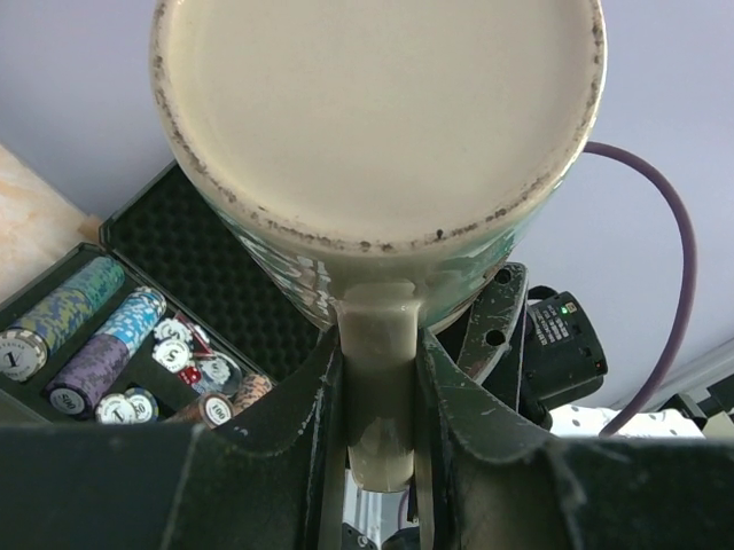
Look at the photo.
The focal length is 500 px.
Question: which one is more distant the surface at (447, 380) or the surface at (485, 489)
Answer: The surface at (447, 380).

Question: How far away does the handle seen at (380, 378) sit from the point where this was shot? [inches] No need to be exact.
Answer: 5 inches.

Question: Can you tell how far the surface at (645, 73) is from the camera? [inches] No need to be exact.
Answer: 23 inches.

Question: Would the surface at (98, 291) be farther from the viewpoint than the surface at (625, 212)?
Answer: No.

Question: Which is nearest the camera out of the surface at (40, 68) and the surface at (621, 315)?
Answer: The surface at (40, 68).

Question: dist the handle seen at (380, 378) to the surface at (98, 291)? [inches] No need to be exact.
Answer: 18 inches.

